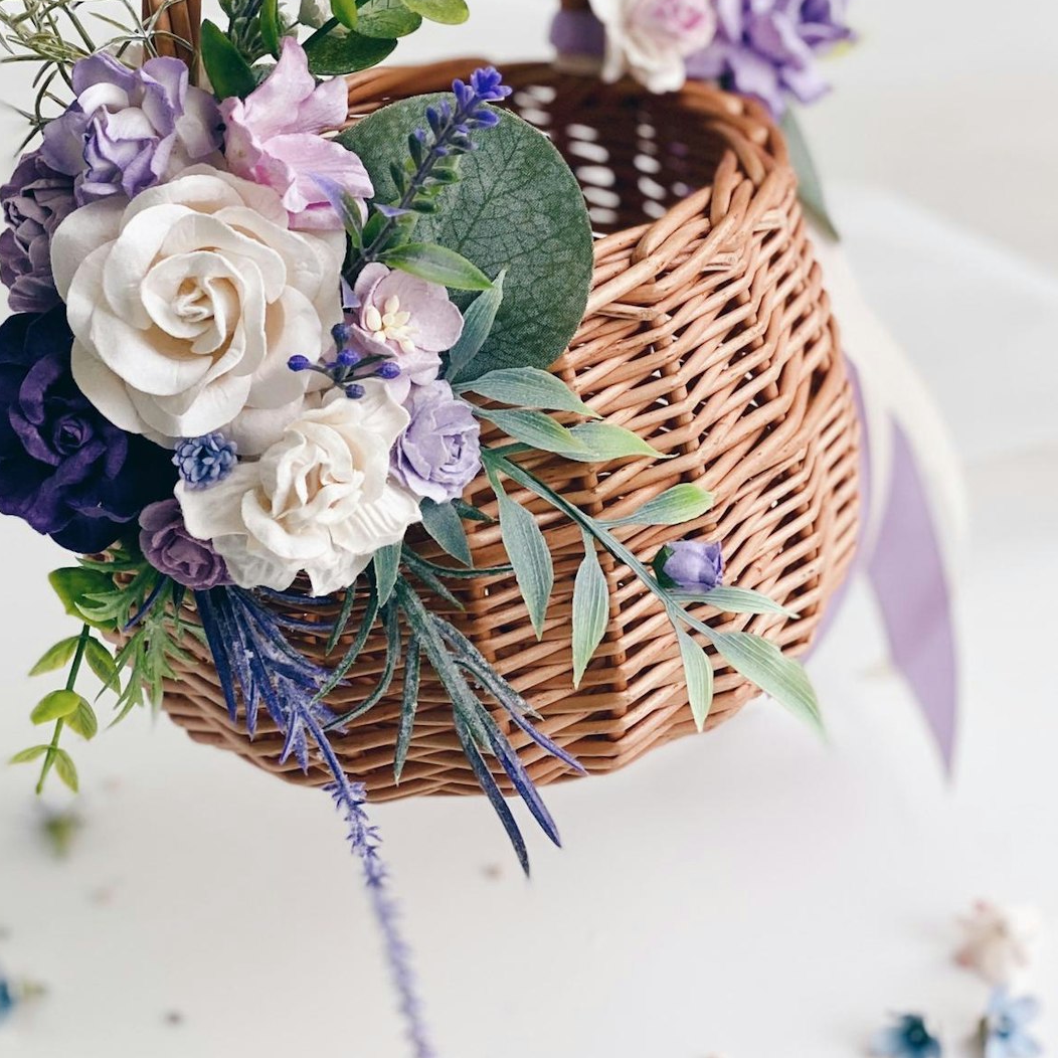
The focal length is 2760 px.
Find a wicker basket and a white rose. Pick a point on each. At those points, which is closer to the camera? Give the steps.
Wicker basket: pixel (642, 334), depth: about 48.7 cm
White rose: pixel (195, 307), depth: about 42.5 cm
Compare the depths: 42.5 < 48.7
Answer: white rose
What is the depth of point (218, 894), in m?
0.61
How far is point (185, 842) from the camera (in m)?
0.63
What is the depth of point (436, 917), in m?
0.61
